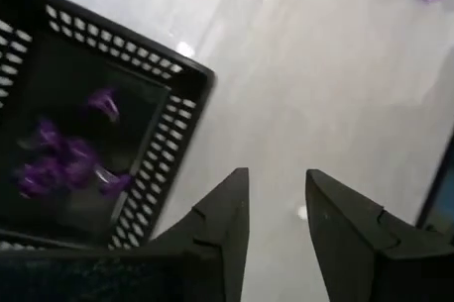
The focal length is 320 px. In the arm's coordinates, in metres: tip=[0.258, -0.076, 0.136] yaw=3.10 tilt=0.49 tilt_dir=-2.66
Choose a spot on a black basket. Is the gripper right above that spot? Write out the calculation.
Black basket: pixel (128, 54)
Where the gripper would land: (184, 133)
Error right in the image ≈ -0.039 m
Error up in the image ≈ 0.053 m
Image right, in the arm's axes = (cos(yaw), sin(yaw)) = (cos(3.10), sin(3.10)) = (-0.999, 0.042)
Image up, in the arm's axes = (-sin(yaw), cos(yaw)) = (-0.042, -0.999)
Move = error right · image right + error up · image up = -0.039 · (-0.999, 0.042) + 0.053 · (-0.042, -0.999) = (0.037, -0.055) m
Target = tip + move = (0.258, -0.076) + (0.037, -0.055) = (0.295, -0.131) m
Length of the move = √(0.037² + (-0.055)²) = 0.066 m
Lined up (within 0.02 m)? 0.066 ≥ 0.02, so no
